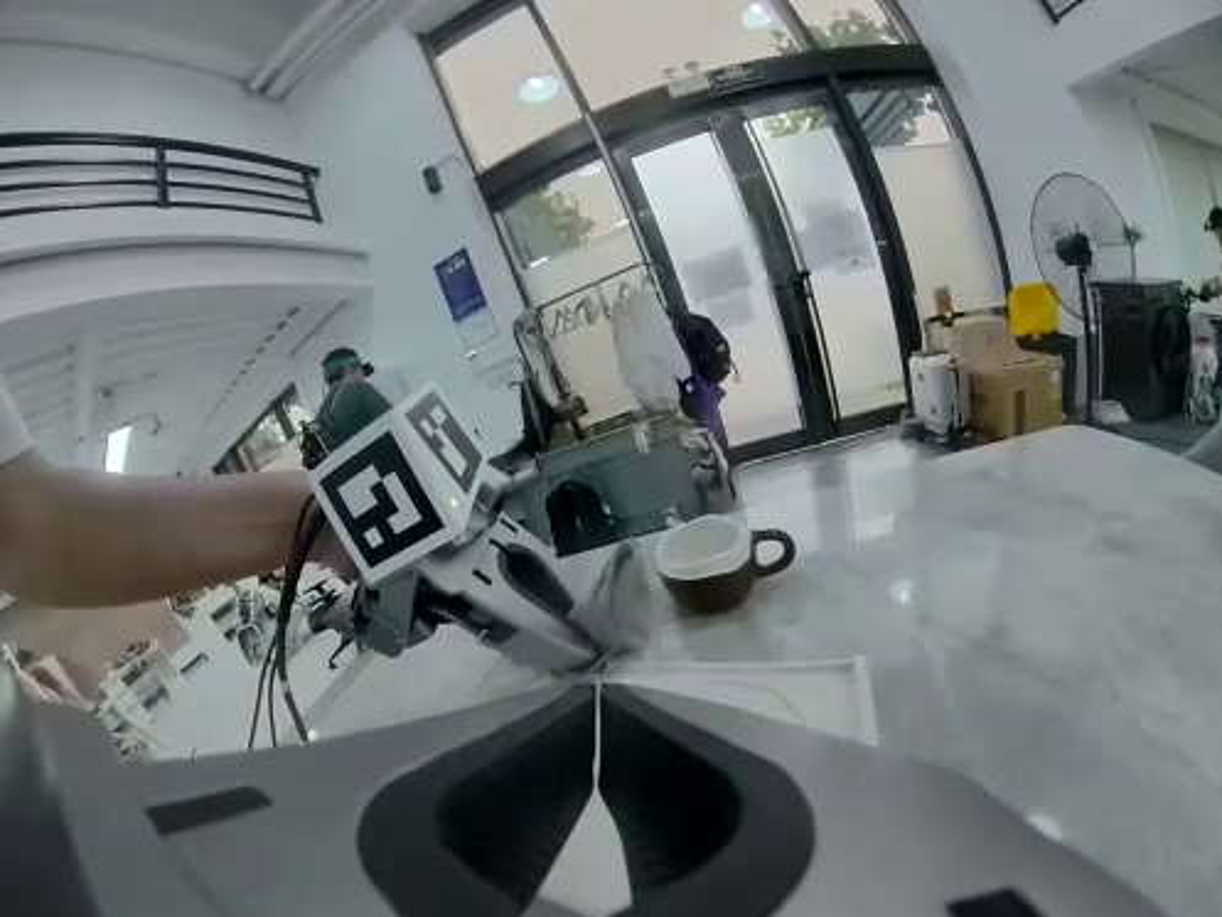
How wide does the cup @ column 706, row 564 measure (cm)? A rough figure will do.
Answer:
10 centimetres
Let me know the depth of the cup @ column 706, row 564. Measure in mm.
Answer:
324 millimetres
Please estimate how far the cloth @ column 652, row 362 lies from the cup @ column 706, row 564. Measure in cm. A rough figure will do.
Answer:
205 centimetres
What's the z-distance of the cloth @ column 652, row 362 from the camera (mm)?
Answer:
2157 millimetres
